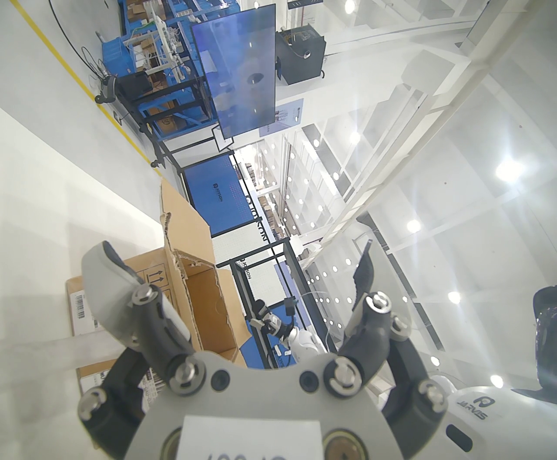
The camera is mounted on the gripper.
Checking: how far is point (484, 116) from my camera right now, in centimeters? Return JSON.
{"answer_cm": 348.5}
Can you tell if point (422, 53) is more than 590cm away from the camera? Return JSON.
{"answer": false}
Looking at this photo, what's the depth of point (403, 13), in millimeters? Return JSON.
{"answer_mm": 3288}
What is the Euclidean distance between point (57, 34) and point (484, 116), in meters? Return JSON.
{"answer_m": 6.157}
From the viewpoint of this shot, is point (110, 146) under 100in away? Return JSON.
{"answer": true}
